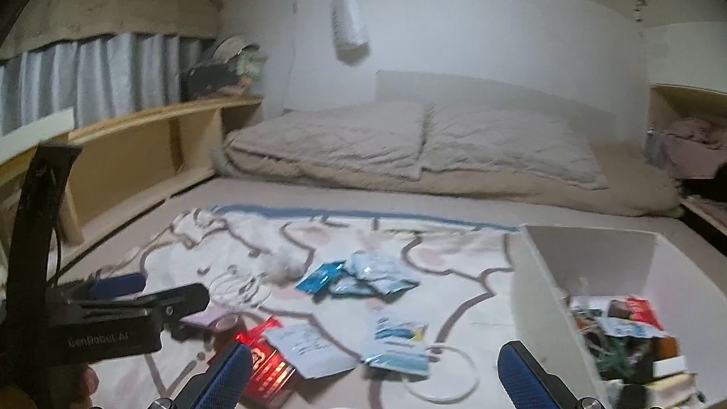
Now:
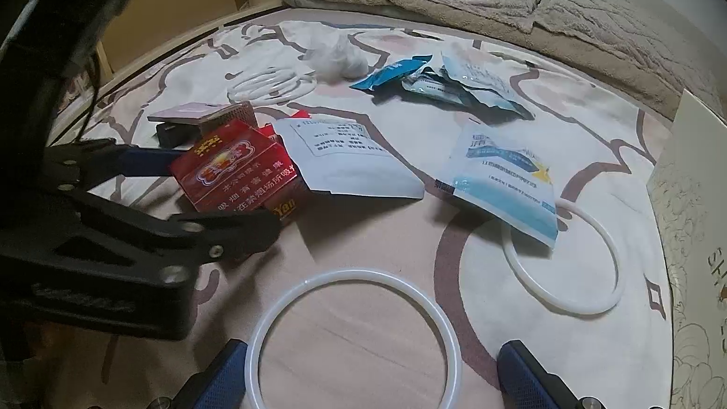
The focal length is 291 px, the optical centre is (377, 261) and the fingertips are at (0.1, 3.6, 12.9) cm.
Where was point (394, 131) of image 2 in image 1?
[331, 324]
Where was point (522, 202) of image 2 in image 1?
[406, 358]
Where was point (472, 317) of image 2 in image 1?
out of view
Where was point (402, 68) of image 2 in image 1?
[328, 276]
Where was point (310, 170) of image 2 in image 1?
[300, 366]
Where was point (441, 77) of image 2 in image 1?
[353, 275]
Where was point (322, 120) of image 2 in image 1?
[293, 330]
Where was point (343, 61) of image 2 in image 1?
[287, 269]
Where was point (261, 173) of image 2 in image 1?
[275, 370]
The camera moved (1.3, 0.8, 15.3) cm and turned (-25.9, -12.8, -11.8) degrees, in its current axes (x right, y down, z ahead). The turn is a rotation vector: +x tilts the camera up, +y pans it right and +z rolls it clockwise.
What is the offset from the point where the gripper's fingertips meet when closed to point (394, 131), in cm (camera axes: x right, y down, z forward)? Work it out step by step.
Same point in image 1: (331, 324)
Lens distortion: too large to triangulate
Depth by eye ≈ 19.4 cm
Right of the camera ≈ 1.2 cm
Down from the camera ≈ -9.3 cm
From the fingertips = (right, down, depth) - fingertips = (1.2, -9.3, 19.4) - (0.1, 3.6, 12.9) = (1.1, -12.9, 6.5) cm
Would closing now pinch that exact spot? no
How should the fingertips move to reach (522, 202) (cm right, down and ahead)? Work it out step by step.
Same point in image 1: (406, 358)
Lens distortion: too large to triangulate
Depth by eye ≈ 12.9 cm
Right of the camera ≈ 7.1 cm
Down from the camera ≈ -2.9 cm
From the fingertips = (right, down, depth) - fingertips = (7.1, -2.9, 12.9) - (0.1, 3.6, 12.9) = (7.0, -6.5, 0.0) cm
Would closing now pinch that exact spot? no
